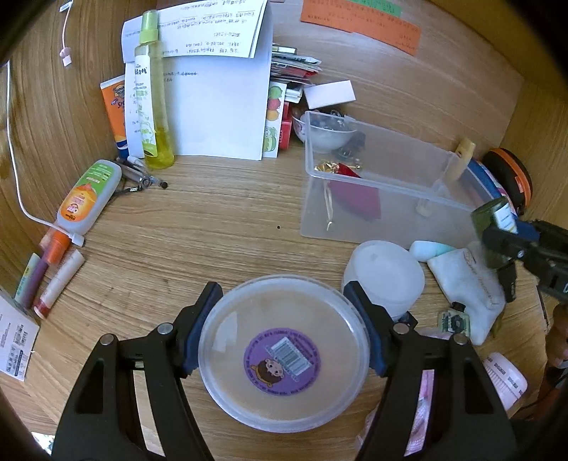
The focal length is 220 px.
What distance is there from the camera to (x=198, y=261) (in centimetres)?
17.1

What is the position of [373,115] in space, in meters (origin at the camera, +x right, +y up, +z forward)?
(0.165, 0.212, 0.341)

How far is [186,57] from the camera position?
18.6 cm

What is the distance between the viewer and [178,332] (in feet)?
0.231

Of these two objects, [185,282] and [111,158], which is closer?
[185,282]

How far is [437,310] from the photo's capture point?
16.1 cm

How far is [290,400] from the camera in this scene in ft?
0.200

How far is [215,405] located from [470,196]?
373 mm

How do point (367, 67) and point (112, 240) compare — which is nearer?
point (112, 240)

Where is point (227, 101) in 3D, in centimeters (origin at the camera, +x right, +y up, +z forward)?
(-7.1, 16.0, 23.1)

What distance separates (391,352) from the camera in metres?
0.061

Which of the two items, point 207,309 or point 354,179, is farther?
point 354,179

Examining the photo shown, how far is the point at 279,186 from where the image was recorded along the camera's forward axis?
25.5cm

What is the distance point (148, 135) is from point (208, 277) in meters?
0.199

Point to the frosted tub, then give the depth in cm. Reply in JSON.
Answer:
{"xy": [284, 351], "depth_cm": 7.0}

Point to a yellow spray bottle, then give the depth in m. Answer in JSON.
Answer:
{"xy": [153, 106], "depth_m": 0.193}

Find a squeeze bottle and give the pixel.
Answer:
(89, 197)

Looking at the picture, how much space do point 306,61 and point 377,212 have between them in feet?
0.763

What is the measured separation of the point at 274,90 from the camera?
23.5 centimetres

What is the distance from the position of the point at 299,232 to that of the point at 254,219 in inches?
1.81
